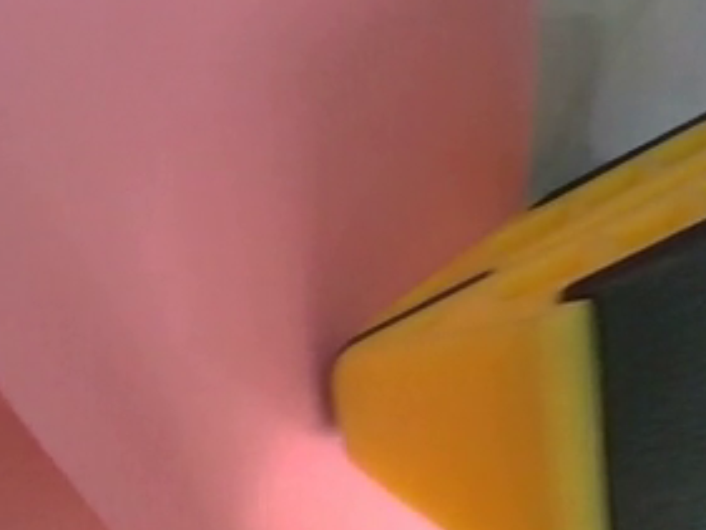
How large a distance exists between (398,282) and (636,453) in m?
0.045

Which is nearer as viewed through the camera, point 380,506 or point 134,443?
point 134,443

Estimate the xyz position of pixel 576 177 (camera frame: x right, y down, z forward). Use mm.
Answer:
(33, -13, 147)

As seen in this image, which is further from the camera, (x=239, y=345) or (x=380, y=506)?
(x=380, y=506)

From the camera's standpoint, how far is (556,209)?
13.0 cm

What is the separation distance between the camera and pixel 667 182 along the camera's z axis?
110 millimetres

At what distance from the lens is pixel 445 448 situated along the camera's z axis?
0.338 ft

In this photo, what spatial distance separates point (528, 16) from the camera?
13.3 cm

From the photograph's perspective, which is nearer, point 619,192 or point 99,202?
point 99,202

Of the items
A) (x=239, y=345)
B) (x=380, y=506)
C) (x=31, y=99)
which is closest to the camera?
(x=31, y=99)

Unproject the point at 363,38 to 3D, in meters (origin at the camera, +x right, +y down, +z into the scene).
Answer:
(0.001, -0.026, 0.115)

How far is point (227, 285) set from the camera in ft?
0.358

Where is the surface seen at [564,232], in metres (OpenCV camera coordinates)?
(0.025, -0.004, 0.114)

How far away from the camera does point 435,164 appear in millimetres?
127

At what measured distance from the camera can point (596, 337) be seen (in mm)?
88

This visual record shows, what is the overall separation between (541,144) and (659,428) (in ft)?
0.199

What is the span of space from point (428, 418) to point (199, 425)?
0.026 meters

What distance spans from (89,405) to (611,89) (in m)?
0.091

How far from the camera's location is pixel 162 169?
0.101 meters

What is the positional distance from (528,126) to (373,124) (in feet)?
0.096

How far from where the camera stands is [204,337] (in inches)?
4.26

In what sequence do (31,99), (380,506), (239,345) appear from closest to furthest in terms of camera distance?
(31,99) < (239,345) < (380,506)

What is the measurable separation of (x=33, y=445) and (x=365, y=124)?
0.170ft
